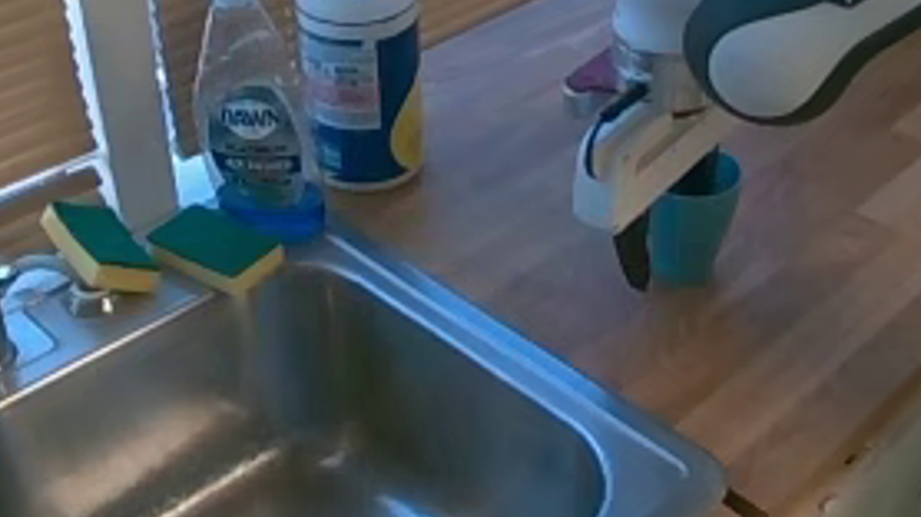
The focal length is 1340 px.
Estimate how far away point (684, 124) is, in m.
0.974
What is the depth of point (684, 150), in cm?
98.3
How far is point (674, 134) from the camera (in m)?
0.968
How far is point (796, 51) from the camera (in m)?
0.773
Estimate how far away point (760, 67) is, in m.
0.783
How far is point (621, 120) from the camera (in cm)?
92.5
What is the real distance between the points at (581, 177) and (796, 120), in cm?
18.3
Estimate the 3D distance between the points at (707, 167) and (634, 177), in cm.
13.0
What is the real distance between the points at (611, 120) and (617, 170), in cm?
3.5
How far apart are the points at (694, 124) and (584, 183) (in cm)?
10.4
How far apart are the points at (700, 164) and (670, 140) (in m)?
0.093
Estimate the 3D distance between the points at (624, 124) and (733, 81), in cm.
14.5
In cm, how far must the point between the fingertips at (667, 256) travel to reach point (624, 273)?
5.1
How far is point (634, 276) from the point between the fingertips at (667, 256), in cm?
5.2
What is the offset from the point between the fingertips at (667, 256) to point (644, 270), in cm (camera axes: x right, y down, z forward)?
-2.5, 0.5, -4.8
